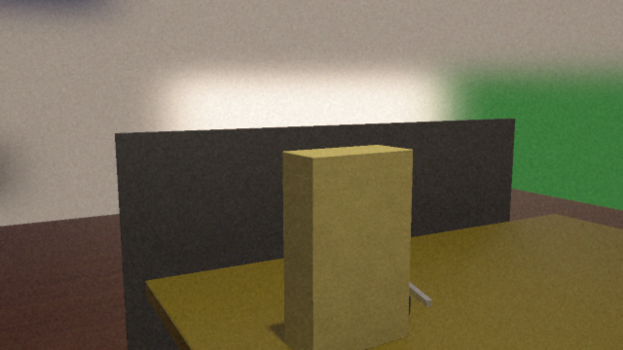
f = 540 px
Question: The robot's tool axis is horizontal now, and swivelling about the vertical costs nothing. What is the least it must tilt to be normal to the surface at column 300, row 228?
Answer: 0°

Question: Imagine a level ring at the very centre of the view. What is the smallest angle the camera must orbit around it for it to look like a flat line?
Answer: 9°

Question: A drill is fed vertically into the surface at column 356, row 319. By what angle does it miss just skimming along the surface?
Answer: 0°

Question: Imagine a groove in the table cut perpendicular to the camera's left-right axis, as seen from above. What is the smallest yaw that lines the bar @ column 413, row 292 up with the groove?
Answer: 15°

